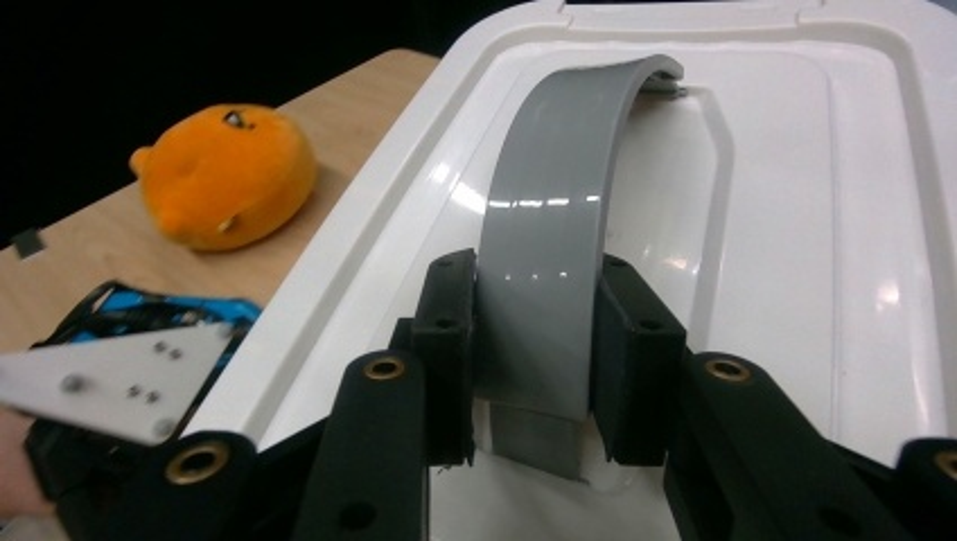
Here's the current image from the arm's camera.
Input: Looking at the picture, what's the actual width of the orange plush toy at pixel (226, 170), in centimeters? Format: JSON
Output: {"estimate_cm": 13.8}
